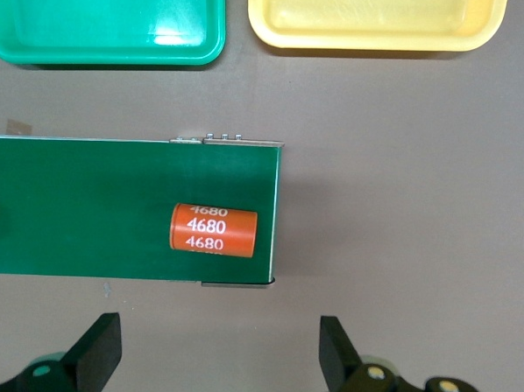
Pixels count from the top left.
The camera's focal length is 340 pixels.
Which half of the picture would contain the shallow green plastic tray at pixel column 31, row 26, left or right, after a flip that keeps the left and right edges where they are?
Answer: left
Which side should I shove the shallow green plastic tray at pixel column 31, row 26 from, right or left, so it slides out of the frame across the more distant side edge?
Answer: left
